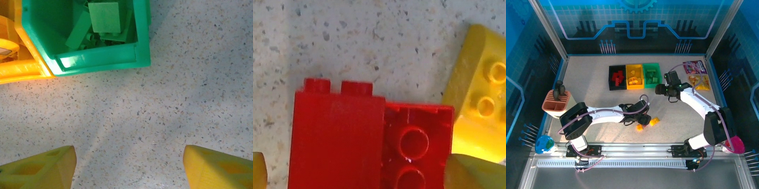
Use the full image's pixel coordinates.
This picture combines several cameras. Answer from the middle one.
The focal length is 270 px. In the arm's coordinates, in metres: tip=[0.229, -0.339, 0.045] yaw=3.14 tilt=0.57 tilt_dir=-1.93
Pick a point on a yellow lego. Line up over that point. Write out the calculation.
Yellow lego: pixel (491, 100)
Where the gripper would land: (354, 168)
Offset right in the image ≈ 0.060 m
Offset up in the image ≈ 0.022 m
Image right, in the arm's axes = (cos(yaw), sin(yaw)) = (cos(3.14), sin(3.14)) = (-1.000, 0.002)
Image up, in the arm's axes = (-sin(yaw), cos(yaw)) = (-0.002, -1.000)
Move = offset right * image right + offset up * image up = 0.060 * (-1.000, 0.002) + 0.022 * (-0.002, -1.000) = (-0.060, -0.022) m
Target = tip + move = (0.229, -0.339) + (-0.060, -0.022) = (0.169, -0.361) m
Distance to move = sqrt((-0.060)^2 + (-0.022)^2) = 0.064 m
Lined up already (within 0.02 m)? 0.064 >= 0.02, so no
